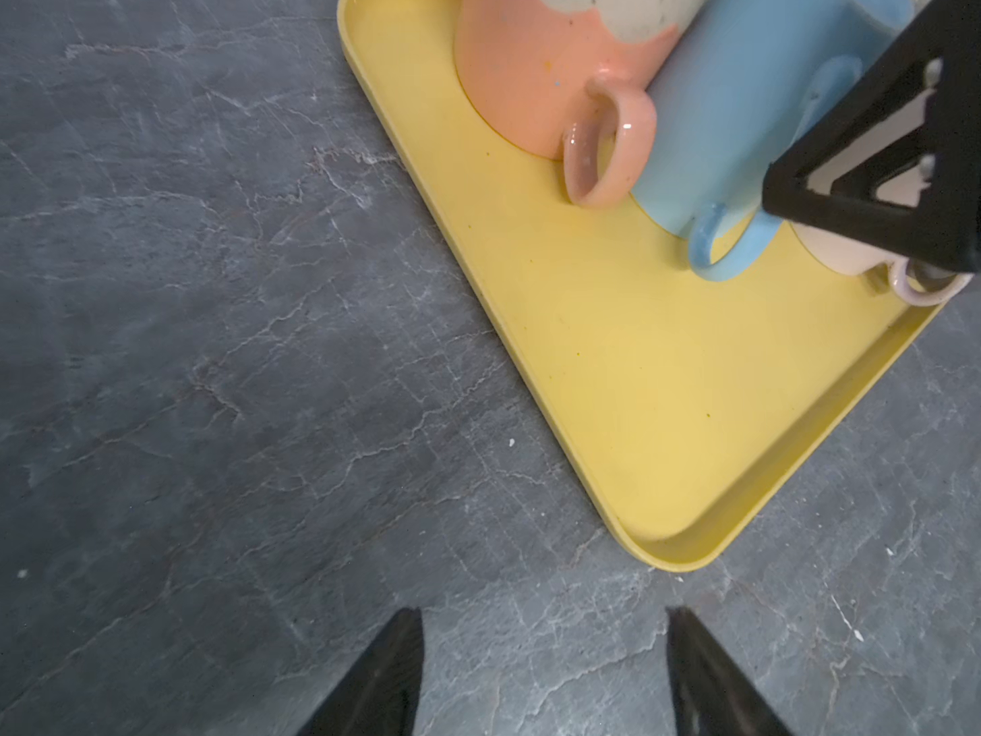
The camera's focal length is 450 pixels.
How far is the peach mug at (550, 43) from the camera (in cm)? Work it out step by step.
True span ~ 8.4 cm
Opposite edges: (461, 9), (649, 81)
Span in pixels = sqrt((649 - 461)**2 + (81 - 9)**2) = 201 px
Depth = focal length * true span / span in pixels = 450 * 8.4 / 201 = 18.8 cm
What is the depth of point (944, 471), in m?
0.274
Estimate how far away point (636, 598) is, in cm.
17.8
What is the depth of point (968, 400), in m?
0.303
